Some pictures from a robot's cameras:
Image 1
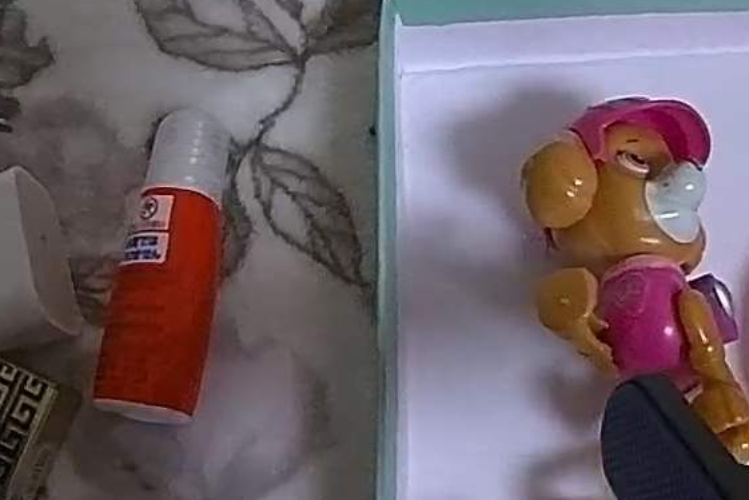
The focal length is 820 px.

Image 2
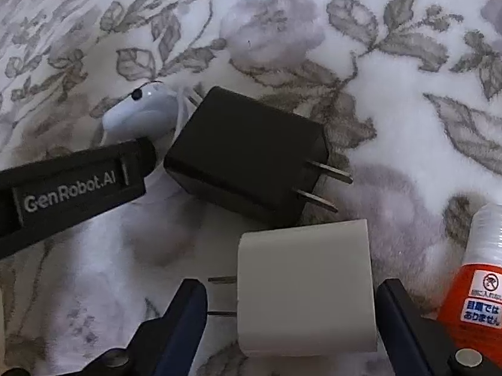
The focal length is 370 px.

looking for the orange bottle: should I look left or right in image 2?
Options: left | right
right
